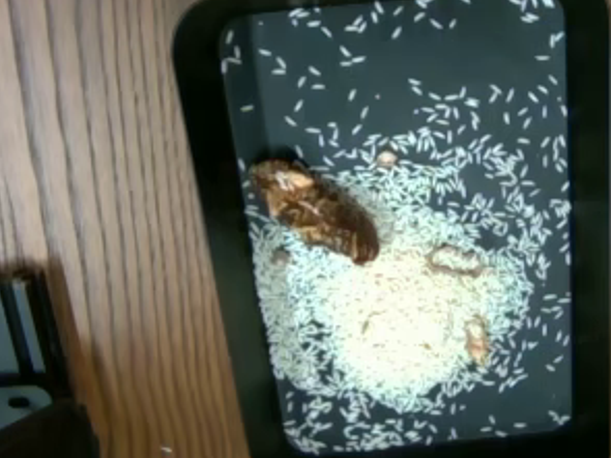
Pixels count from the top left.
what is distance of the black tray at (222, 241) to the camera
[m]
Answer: Close to 0.36 m.
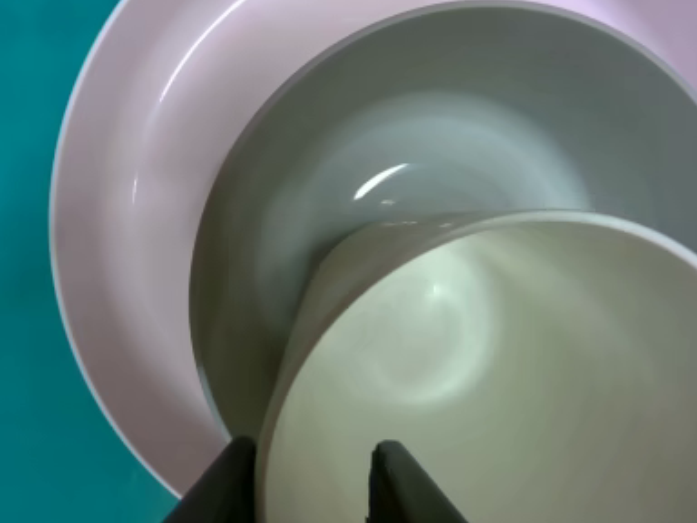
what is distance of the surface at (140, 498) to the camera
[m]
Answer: Close to 0.17 m.
